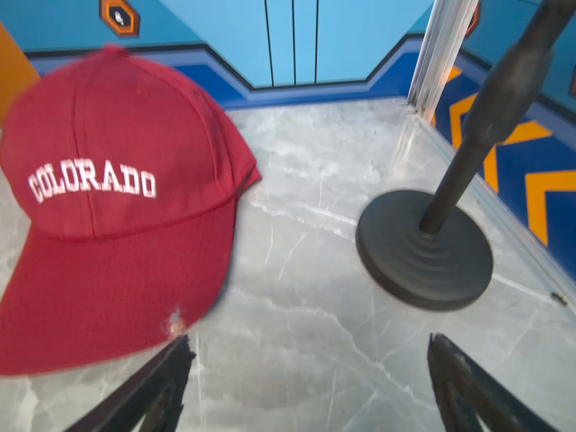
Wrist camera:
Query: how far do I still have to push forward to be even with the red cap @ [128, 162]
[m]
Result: Approx. 0.102m
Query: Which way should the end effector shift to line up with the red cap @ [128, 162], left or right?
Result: Left
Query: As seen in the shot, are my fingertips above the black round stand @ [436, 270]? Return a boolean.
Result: False
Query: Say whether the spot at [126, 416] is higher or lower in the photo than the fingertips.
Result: Lower
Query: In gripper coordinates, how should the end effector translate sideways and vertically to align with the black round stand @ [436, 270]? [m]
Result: Right: 0.099m, down: 0.037m
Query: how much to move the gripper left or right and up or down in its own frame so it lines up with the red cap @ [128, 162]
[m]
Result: Left: 0.128m, up: 0.040m
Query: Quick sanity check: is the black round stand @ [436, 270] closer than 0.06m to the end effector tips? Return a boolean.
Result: False
